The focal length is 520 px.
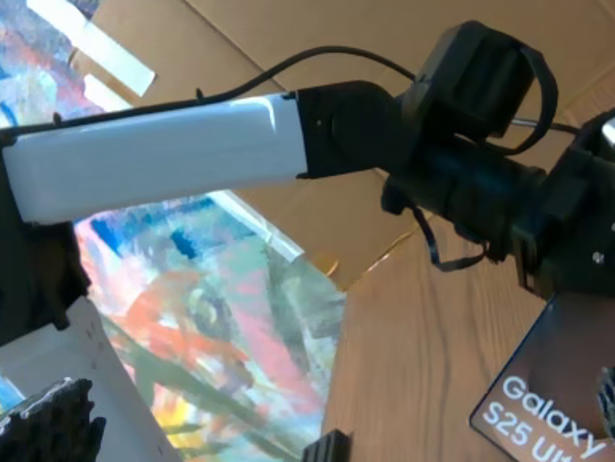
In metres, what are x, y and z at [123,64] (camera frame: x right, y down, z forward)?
(-0.292, -0.265, 0.829)

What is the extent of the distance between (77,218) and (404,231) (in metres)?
0.64

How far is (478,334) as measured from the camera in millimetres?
542

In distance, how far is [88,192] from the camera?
31.2 cm

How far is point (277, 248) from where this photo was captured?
966 millimetres

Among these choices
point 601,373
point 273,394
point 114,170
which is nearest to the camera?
point 601,373

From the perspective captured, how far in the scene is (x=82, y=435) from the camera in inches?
3.62

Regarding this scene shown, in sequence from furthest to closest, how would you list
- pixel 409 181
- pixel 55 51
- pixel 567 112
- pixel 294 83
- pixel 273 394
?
pixel 273 394 > pixel 55 51 > pixel 294 83 > pixel 567 112 > pixel 409 181

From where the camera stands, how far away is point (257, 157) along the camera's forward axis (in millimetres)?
319

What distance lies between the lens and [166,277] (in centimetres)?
105.9

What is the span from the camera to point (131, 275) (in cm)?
107.4

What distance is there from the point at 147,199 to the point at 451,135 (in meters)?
0.20

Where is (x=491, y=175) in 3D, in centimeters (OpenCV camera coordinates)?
(11.6, -3.5, 32.0)

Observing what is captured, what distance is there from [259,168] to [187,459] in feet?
4.09

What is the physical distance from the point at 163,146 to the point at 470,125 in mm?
197

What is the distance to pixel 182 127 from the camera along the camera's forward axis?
0.31 m

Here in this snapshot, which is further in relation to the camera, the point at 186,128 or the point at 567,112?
the point at 567,112

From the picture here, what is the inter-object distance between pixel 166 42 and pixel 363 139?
585 mm

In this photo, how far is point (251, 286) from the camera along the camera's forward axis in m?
1.03

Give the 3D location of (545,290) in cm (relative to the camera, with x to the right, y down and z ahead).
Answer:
(14.5, 3.6, 30.9)

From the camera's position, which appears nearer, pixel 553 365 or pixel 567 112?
pixel 553 365

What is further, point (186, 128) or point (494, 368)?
point (494, 368)

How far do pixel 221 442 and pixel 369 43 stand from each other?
1013 mm
